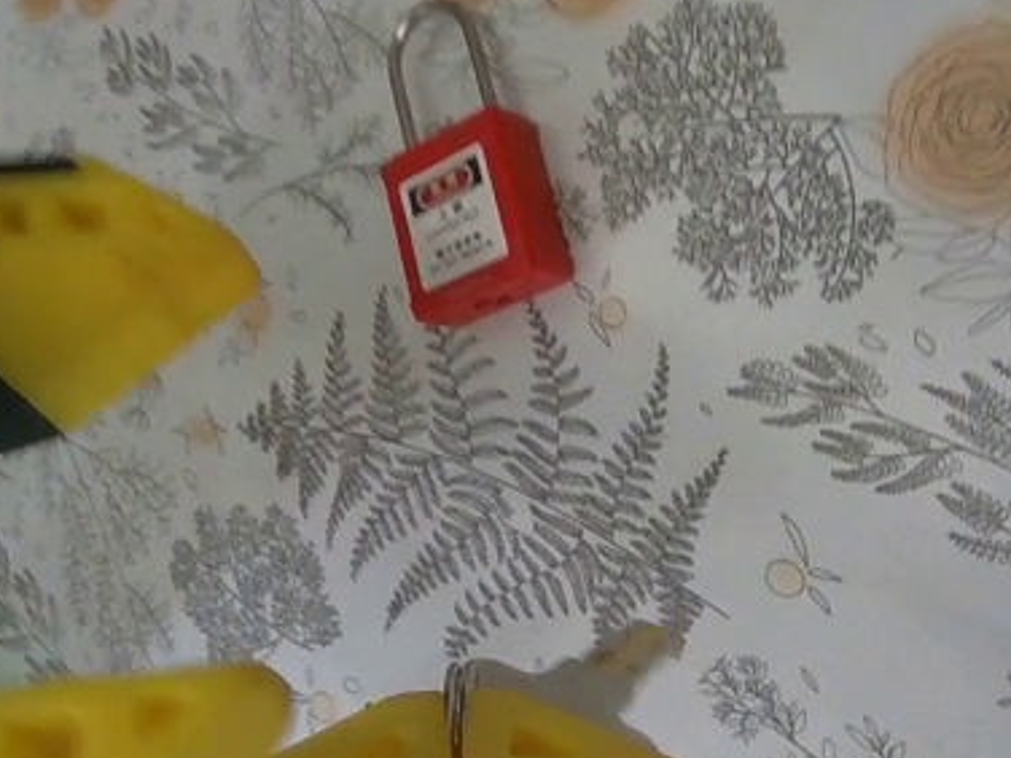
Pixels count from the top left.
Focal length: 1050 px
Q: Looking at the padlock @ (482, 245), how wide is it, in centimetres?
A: 4.1 cm
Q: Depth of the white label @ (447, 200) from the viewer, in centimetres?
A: 26.5 cm.
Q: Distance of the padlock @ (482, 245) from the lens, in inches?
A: 10.1 in, roughly.
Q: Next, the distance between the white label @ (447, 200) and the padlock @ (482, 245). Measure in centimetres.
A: It's about 1.7 cm.
